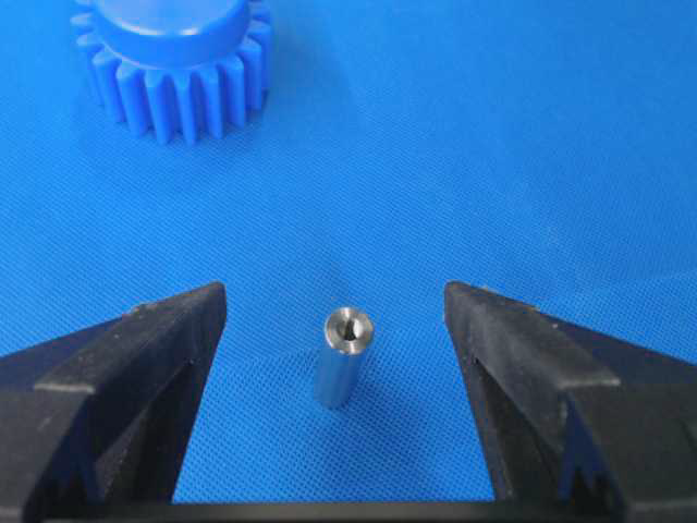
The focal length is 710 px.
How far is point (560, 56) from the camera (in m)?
0.295
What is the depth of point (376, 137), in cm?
26.5
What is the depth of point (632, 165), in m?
0.270
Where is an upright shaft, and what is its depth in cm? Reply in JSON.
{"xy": [343, 355], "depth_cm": 17.3}
